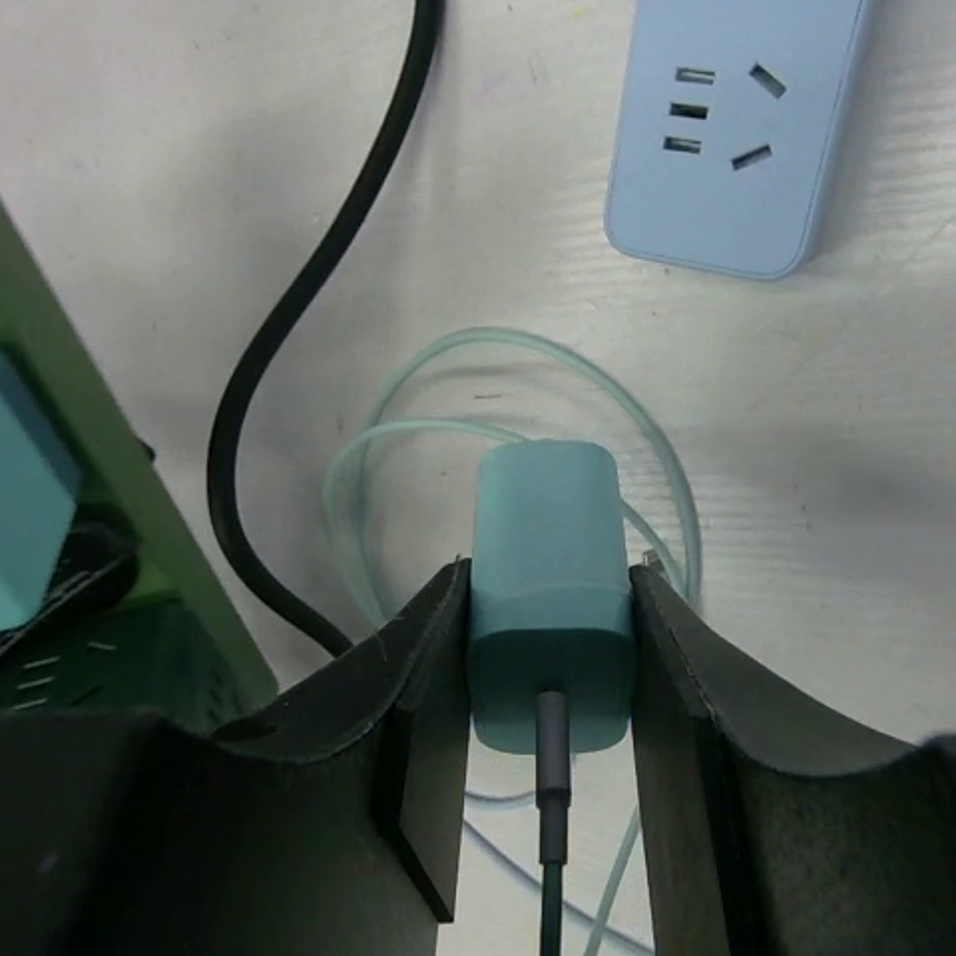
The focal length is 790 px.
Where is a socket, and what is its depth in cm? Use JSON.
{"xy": [735, 88], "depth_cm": 15.0}
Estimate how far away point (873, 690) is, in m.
0.196
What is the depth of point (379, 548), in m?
0.272
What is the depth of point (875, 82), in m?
0.163
